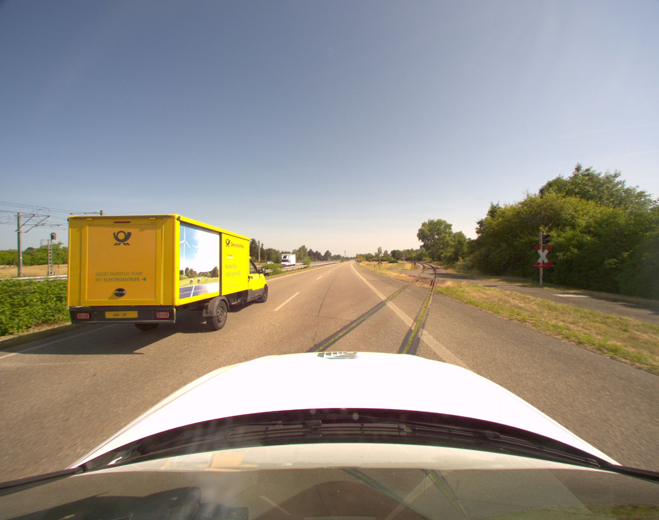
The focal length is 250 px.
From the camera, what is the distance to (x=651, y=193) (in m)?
24.3

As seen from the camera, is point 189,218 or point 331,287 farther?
point 331,287

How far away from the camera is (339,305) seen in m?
7.74

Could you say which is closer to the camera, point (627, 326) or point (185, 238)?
point (185, 238)

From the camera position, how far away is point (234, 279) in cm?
618

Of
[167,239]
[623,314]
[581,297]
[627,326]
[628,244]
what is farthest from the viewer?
[628,244]

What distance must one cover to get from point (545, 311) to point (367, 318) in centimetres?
509

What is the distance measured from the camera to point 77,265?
9.93ft

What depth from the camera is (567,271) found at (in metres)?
13.6

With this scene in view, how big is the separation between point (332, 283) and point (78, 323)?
39.3 feet

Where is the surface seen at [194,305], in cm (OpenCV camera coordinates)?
(-260, 86, 460)

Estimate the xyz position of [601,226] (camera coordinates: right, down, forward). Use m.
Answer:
(13.70, -1.60, 12.63)

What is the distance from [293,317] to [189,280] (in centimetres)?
279

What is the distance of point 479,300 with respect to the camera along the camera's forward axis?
8020mm

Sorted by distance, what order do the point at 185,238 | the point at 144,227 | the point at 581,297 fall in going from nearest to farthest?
the point at 144,227
the point at 185,238
the point at 581,297

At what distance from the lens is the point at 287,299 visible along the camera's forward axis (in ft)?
29.7

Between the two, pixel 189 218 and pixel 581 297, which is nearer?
pixel 189 218

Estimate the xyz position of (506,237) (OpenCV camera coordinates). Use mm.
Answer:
(14429, -1748, 20620)

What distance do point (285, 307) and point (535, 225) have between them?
19328 millimetres

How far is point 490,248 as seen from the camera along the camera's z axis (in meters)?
21.3

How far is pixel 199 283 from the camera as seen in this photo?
183 inches

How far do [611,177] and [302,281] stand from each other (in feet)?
104

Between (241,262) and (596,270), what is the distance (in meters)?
17.2
